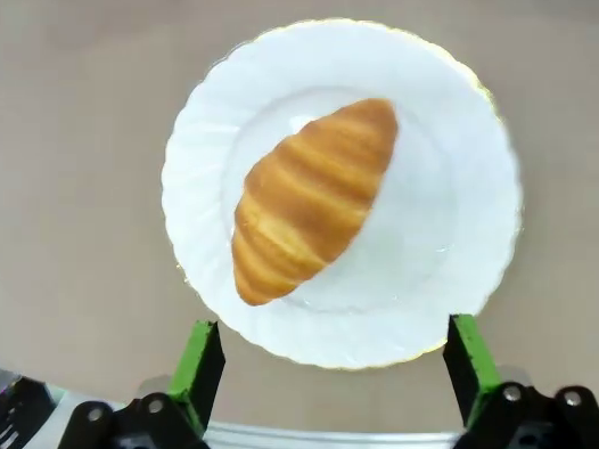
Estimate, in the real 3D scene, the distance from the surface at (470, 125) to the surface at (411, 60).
4.9 centimeters

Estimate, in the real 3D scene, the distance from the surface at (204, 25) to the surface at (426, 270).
21.0 centimeters

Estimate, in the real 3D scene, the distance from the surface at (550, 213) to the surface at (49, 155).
37.0 centimeters

